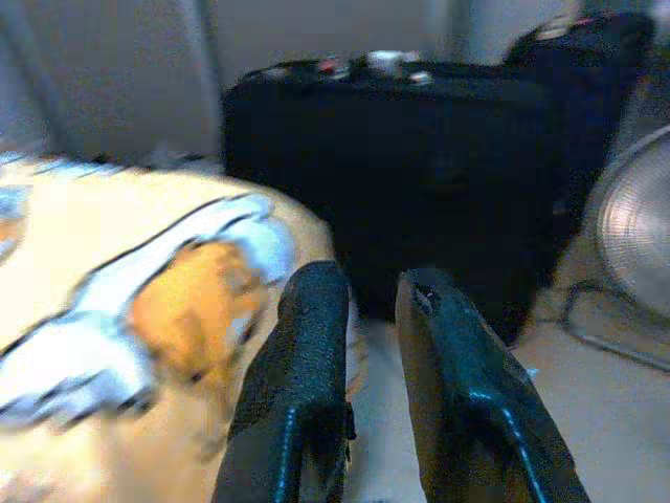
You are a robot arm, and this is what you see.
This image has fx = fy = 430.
3D dist point <290, 235> to point <373, 29>:
0.65 meters
point <603, 223> camera distance:
0.84 meters
point <168, 336> range from camera:
0.34 meters
point <119, 367> depth estimate:
0.31 meters
